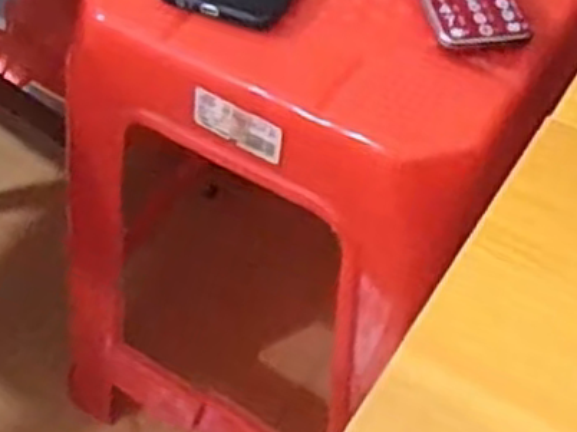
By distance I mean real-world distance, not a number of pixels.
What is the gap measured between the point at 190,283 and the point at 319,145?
557 millimetres

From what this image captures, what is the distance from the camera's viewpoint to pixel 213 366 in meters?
1.102

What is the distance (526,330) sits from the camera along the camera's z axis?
412mm

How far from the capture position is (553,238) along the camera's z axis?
44.1 cm

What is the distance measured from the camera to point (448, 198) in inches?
21.28

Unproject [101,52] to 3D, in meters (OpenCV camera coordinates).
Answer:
(-0.121, -0.106, 0.616)

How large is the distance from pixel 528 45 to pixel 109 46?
252 mm

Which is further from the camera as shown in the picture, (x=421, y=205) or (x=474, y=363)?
(x=421, y=205)

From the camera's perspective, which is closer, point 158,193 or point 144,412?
point 144,412

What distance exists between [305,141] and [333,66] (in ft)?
0.151

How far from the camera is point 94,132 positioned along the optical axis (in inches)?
26.33

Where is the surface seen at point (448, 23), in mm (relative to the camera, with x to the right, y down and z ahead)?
(89, -108, 553)

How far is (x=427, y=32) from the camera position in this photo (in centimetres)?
57.3

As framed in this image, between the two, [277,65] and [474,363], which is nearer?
[474,363]

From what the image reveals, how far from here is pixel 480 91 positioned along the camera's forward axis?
1.803ft

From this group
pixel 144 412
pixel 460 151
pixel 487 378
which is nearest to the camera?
pixel 487 378

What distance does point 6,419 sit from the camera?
94.5 cm

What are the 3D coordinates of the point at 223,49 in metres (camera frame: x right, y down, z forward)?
(-0.038, -0.098, 0.569)

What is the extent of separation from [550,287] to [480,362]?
5.1cm

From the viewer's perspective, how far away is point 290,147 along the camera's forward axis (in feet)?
1.839

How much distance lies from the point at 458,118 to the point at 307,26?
105 millimetres

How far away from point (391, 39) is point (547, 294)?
0.204m

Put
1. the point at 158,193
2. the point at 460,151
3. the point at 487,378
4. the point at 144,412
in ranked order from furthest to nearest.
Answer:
1. the point at 158,193
2. the point at 144,412
3. the point at 460,151
4. the point at 487,378
